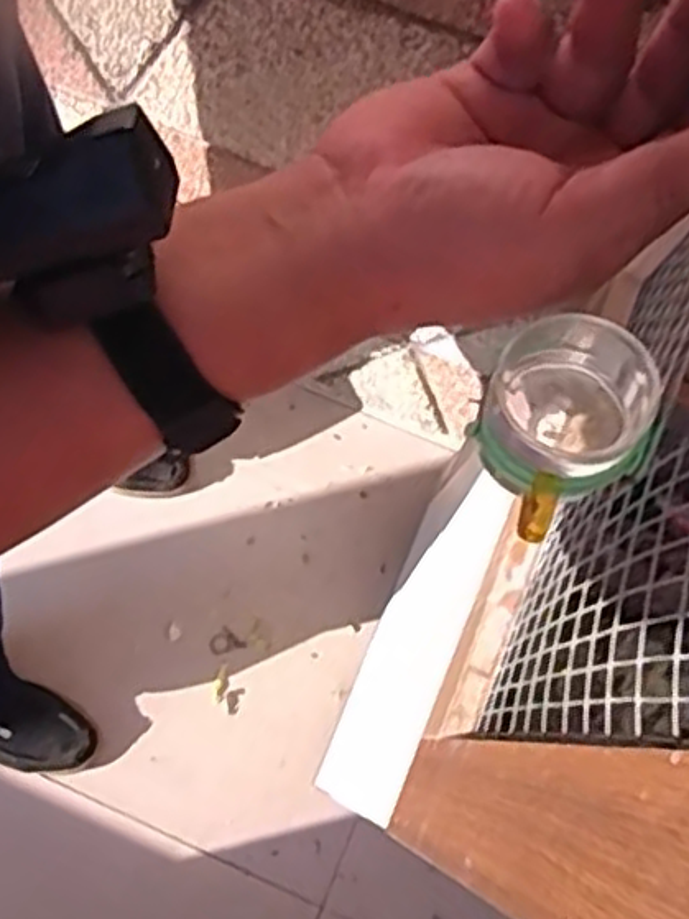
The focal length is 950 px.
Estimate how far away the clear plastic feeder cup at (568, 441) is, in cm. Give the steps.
Edges: (485, 469), (648, 349)
Real span ≈ 8.3 cm
Span in the image = √((648 − 485)² + (469 − 349)²) = 202 px
Depth = focal length × real span ÷ span in the image = 950 × 8.3 ÷ 202 = 39.0 cm
